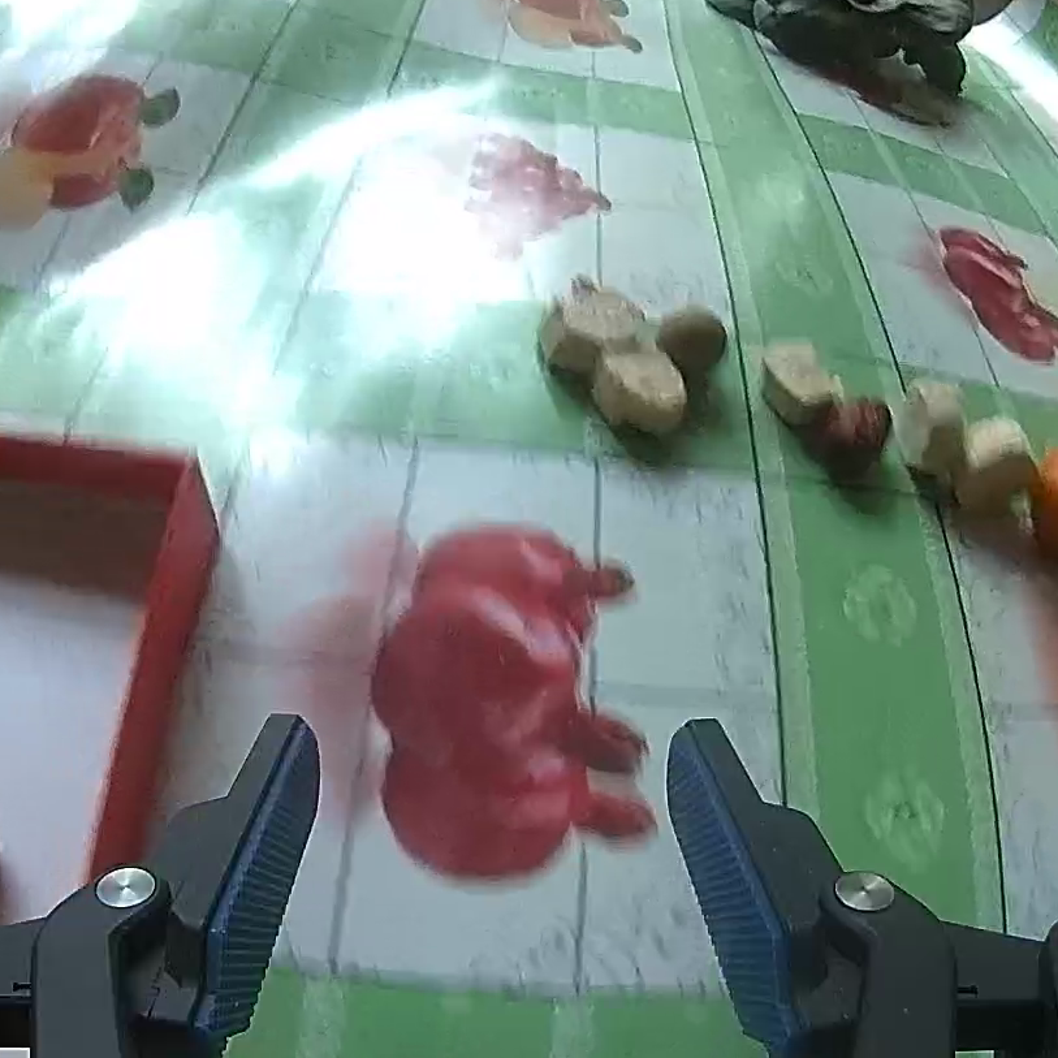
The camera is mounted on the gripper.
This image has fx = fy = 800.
the white chunk at pixel 640,392 real width ... 2.6 cm
the white chunk at pixel 640,392 depth from viewpoint ... 21.2 cm
